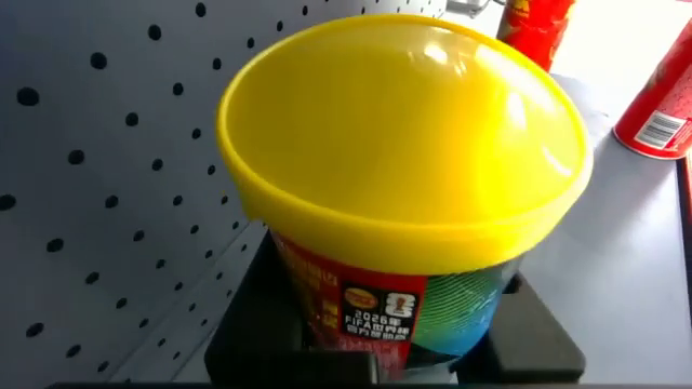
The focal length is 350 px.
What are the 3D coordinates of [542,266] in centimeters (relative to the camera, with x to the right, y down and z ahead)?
(15.3, 5.1, 27.9)

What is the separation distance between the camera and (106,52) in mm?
131

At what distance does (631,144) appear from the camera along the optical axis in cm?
36.3

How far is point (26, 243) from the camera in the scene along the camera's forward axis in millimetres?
131

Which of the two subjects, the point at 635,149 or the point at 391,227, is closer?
the point at 391,227

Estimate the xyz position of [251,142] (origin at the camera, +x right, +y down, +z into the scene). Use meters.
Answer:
(-0.016, -0.010, 0.060)

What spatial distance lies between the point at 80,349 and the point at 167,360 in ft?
0.231

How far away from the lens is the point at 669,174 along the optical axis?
1.117 feet

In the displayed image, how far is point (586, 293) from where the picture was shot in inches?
10.28

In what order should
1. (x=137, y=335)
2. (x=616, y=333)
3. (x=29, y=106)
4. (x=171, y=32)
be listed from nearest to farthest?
(x=29, y=106), (x=171, y=32), (x=137, y=335), (x=616, y=333)

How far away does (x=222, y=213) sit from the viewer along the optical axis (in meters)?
0.227

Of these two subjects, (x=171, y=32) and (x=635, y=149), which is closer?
(x=171, y=32)

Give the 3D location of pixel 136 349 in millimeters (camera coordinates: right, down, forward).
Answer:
(-120, 85, 203)

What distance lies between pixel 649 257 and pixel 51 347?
0.388 meters

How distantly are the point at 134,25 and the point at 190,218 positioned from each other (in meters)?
0.105

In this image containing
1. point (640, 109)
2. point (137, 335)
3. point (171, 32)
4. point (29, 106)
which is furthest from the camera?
point (640, 109)

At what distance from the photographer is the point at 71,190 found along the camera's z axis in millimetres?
140

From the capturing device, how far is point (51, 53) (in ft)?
0.384

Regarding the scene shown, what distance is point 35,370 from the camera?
0.153 m

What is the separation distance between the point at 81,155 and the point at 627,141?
1.494 ft

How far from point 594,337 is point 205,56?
29.3cm

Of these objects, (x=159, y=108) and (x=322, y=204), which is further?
(x=159, y=108)

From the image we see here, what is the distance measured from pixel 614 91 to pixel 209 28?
48.8cm
